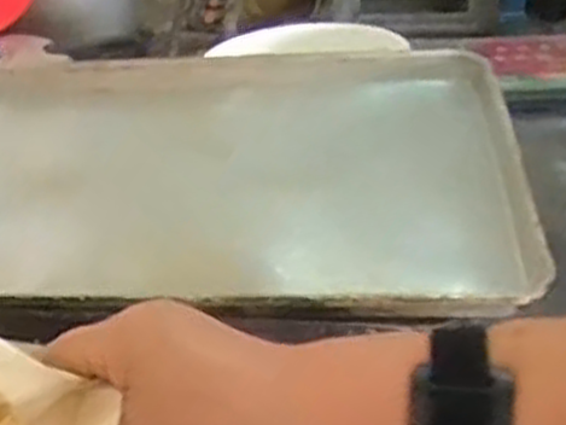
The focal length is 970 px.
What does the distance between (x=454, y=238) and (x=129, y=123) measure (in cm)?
35.0

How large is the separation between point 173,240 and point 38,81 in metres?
0.312

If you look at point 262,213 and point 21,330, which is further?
point 262,213

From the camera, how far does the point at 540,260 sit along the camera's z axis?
73.2 centimetres

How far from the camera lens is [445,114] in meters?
0.942

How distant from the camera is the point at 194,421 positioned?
1.226 feet

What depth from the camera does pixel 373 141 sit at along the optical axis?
3.065 ft

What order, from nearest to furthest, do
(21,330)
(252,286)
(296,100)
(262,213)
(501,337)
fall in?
(501,337), (21,330), (252,286), (262,213), (296,100)

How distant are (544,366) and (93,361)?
0.583ft

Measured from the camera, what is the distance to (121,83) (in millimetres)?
1019

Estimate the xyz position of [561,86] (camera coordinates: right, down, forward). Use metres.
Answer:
(0.739, -0.332, 2.723)

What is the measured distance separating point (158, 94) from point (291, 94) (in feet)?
0.456

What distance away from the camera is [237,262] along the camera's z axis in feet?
2.613

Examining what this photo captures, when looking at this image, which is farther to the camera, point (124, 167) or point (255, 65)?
point (255, 65)

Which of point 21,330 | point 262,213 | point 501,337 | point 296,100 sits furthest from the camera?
point 296,100

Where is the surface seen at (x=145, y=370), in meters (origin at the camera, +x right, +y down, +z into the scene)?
(-0.056, 0.064, 0.388)

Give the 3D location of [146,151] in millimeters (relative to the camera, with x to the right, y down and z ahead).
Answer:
(-132, -59, 935)

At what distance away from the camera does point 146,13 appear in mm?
2160

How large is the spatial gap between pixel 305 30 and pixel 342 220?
2.133ft

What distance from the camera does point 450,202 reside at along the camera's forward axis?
0.860 meters

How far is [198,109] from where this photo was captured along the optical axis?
98.8cm

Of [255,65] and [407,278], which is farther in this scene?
[255,65]

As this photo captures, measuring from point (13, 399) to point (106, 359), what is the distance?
44 millimetres
